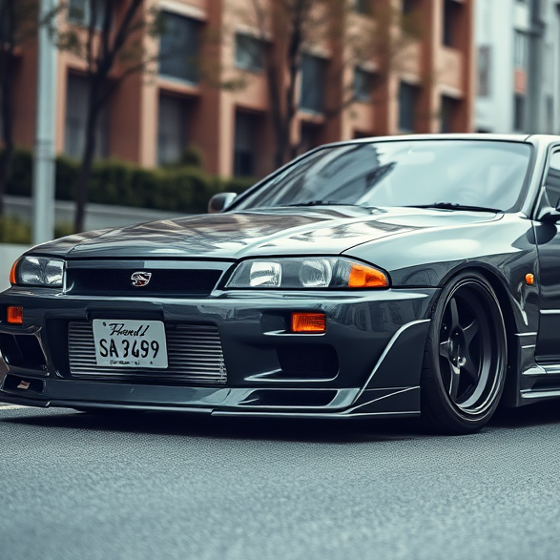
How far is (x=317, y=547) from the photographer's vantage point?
4.09 metres

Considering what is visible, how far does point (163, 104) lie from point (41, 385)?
88.6 feet

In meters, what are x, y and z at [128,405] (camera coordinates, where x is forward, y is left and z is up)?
(6.48, 0.60, -0.50)

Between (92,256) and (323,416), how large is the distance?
119 centimetres

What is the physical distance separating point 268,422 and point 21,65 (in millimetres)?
21924

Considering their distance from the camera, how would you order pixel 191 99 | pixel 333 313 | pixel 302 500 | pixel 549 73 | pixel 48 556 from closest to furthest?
1. pixel 48 556
2. pixel 302 500
3. pixel 333 313
4. pixel 191 99
5. pixel 549 73

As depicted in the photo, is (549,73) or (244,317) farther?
(549,73)

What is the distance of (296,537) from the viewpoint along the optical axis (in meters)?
4.21

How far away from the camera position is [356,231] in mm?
6652

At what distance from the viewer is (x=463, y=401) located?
6.87 metres

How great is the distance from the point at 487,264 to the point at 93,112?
529 inches

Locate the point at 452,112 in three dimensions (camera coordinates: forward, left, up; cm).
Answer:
(4711, -500, 487)

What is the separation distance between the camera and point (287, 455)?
588 centimetres

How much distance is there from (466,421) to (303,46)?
2357cm

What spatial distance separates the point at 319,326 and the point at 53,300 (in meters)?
1.16

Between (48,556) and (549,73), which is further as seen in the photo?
(549,73)

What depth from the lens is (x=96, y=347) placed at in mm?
6605

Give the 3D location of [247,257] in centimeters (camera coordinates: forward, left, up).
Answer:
(641, 13, 9)

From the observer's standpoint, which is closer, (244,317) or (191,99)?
(244,317)

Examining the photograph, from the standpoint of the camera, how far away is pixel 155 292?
6503 mm

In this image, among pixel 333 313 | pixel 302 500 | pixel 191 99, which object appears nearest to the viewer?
pixel 302 500

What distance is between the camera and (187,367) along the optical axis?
6.42 meters

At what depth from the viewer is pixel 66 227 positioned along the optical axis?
2130cm
